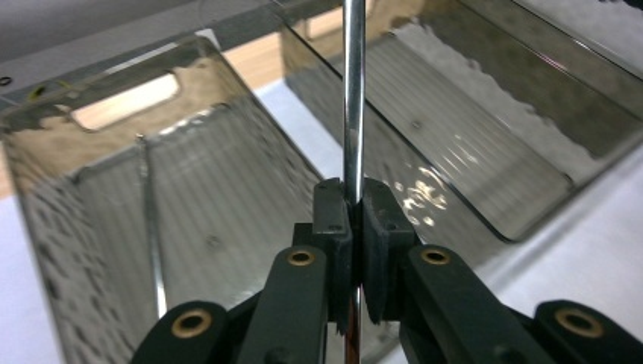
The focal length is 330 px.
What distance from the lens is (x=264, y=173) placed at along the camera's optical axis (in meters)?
0.28

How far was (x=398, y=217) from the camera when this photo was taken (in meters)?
0.08

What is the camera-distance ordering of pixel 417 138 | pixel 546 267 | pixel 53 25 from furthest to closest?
pixel 53 25, pixel 417 138, pixel 546 267

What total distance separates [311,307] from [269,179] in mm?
229

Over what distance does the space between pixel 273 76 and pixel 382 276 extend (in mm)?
310

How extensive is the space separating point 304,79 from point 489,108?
0.18 metres

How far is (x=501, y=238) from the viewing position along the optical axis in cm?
18.0

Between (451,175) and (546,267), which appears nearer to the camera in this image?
(546,267)

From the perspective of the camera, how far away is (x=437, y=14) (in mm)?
323

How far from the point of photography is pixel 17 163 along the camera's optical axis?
205 millimetres

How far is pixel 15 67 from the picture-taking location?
1.27 metres

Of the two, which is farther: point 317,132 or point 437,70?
point 437,70

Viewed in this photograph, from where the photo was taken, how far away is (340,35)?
353 millimetres

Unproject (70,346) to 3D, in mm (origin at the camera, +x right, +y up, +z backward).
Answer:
(-117, -76, -152)

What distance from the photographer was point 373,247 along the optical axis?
8.1cm

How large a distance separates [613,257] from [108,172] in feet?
1.38

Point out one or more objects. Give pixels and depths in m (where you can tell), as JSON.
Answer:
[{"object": "thin metal rod", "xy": [351, 97]}, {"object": "similar thin rod", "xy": [152, 228], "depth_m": 0.258}]

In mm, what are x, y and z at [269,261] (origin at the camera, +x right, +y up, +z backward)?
(-39, -59, -246)
